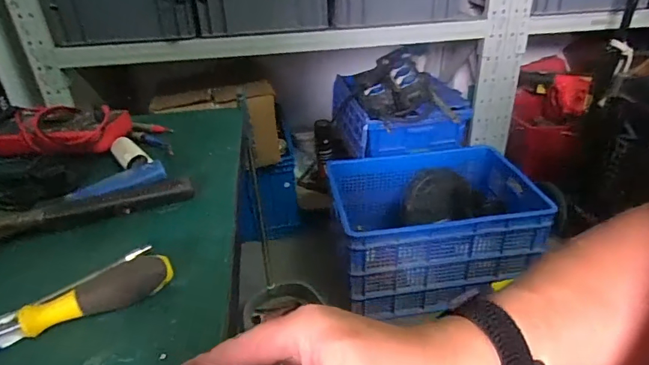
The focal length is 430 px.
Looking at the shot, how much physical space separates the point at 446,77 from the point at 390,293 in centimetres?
115.9

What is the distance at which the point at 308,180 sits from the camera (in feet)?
6.248

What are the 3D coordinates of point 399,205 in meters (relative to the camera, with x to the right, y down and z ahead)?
(0.263, 0.081, 1.517)

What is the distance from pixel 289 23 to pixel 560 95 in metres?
1.101

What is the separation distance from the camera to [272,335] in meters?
0.226

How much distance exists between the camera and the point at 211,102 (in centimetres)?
137.3

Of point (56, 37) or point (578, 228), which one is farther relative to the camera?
point (578, 228)

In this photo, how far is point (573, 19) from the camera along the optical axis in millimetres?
1510

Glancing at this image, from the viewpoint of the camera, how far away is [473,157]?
60.64 inches

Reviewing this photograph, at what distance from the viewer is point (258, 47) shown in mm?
1400

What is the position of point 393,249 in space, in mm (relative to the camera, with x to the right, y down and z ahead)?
(194, 189, 1224)

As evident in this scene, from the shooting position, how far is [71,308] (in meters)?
0.339

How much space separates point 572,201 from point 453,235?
1.898 ft

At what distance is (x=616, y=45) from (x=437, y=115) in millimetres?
585

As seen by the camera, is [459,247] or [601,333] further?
[459,247]

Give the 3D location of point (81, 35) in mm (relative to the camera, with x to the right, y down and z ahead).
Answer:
(-743, -449, 1327)

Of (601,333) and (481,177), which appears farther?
(481,177)

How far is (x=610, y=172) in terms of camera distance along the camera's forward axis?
4.754ft

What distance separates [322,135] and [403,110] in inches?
14.09

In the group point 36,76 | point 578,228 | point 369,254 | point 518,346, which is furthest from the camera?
point 578,228

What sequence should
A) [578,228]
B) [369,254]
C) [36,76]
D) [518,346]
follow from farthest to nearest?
[578,228]
[36,76]
[369,254]
[518,346]

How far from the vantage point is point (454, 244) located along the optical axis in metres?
1.243

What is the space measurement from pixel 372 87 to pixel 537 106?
0.681 meters
